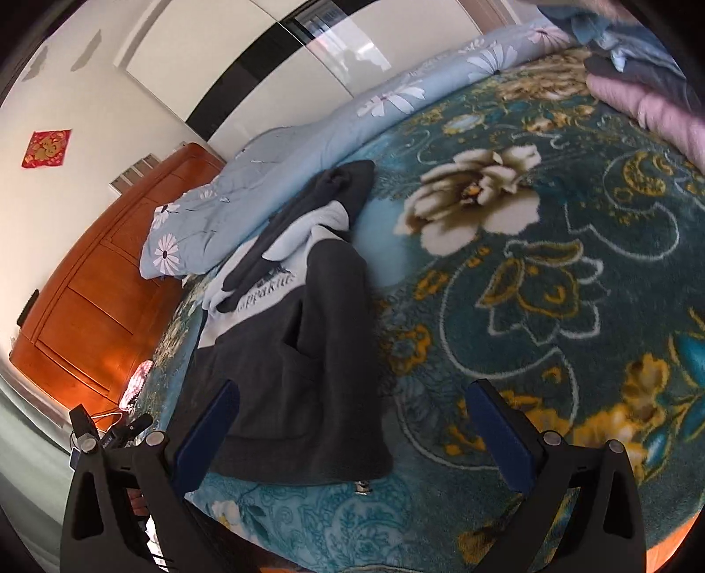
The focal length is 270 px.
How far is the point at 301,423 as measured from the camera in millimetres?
169

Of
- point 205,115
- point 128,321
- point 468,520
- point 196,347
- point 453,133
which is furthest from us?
point 205,115

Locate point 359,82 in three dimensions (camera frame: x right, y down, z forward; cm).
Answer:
(5.2, -145.2, 133.5)

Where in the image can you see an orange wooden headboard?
[97, 300]

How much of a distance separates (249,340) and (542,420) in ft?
0.907

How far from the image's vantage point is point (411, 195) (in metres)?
0.278

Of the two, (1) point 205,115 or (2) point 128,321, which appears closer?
(2) point 128,321

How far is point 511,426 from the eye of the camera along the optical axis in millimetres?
69

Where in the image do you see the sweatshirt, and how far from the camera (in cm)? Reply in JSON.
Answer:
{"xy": [304, 375], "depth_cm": 17.8}

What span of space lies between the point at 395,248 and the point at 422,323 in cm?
8.9

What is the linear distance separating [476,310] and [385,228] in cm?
14.8

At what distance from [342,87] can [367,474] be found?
6.454 feet

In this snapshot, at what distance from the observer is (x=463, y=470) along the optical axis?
106 millimetres

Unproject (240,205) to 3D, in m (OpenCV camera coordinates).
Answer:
(-0.411, -0.365, 0.898)

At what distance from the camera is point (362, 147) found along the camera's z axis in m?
0.549

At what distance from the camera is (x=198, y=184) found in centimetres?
133.7

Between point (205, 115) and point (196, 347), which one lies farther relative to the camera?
point (205, 115)

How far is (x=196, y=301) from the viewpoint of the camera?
2.628 feet

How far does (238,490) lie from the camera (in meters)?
0.195
